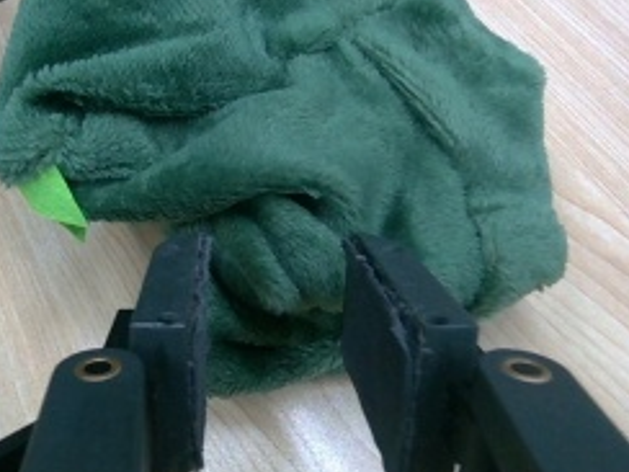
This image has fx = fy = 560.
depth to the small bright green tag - 4.7 inches
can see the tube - NO
